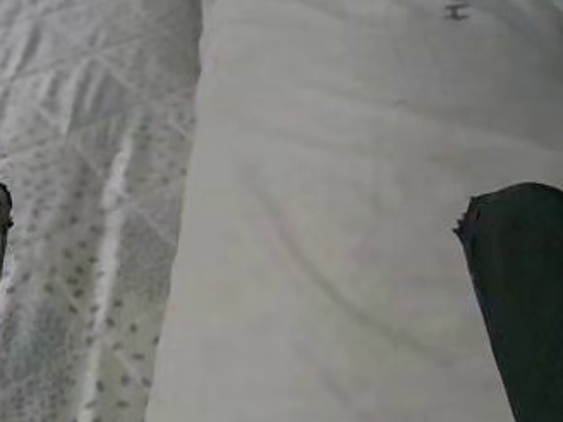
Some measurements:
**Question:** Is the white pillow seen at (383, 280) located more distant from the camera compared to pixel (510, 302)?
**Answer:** yep

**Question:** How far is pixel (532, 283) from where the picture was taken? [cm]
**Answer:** 9.3 cm

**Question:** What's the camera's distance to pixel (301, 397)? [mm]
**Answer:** 340 mm

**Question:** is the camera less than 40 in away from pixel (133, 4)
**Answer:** yep

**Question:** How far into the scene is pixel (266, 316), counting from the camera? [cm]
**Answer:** 37.3 cm

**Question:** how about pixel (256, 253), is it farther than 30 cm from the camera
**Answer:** yep

